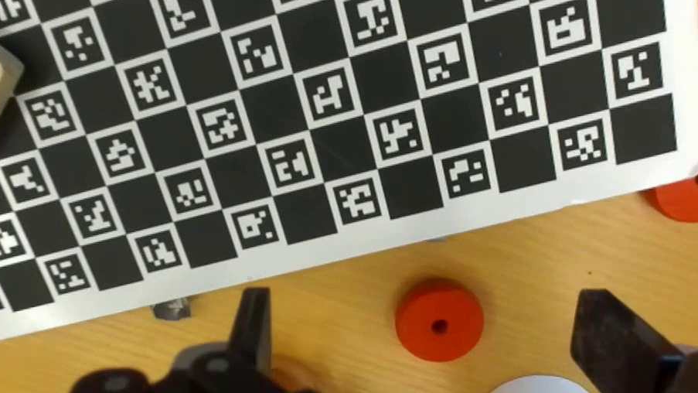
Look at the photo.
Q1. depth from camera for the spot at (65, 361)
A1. 10.1 inches.

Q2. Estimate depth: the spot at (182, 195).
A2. 8.3 inches.

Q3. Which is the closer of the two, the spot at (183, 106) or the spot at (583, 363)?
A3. The spot at (583, 363).

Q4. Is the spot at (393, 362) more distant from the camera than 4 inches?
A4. Yep.

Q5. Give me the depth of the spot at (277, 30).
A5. 7.6 inches.

